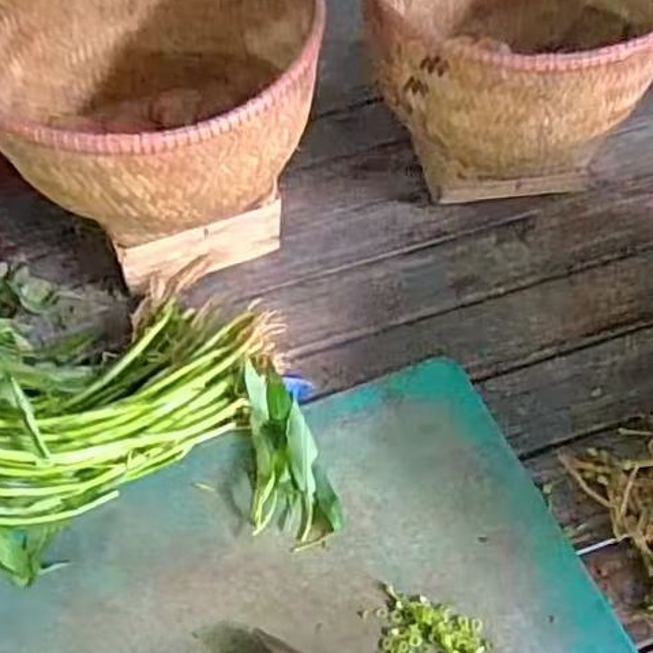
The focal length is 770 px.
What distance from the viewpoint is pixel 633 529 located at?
1.633 ft

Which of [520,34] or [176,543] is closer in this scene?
[176,543]

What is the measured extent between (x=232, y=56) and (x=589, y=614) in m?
0.546

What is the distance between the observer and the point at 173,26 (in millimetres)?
716

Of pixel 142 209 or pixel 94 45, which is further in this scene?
pixel 94 45

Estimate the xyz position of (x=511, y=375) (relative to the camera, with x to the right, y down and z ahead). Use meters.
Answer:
(0.148, 0.040, 0.606)

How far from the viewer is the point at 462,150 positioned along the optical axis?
0.668m

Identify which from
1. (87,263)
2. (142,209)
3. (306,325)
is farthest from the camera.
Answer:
(87,263)

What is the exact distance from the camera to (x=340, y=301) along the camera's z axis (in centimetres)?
67.9

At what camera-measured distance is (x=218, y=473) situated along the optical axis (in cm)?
55.9

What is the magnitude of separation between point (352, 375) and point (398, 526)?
148 mm

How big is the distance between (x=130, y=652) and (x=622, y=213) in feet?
1.826

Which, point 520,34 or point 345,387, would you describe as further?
point 520,34

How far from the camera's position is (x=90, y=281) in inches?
28.78

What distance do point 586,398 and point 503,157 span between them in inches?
8.55

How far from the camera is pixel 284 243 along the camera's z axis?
0.730m

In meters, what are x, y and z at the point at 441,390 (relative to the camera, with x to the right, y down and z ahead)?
(0.089, 0.050, 0.592)

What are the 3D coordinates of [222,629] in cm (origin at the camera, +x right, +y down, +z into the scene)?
(-6.7, 19.5, 48.5)

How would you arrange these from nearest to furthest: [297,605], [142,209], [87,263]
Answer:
[297,605] → [142,209] → [87,263]

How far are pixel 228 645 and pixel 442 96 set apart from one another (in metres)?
0.432

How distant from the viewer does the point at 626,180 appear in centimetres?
74.3

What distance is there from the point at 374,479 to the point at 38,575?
23.7 cm

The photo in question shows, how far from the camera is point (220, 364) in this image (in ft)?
1.901
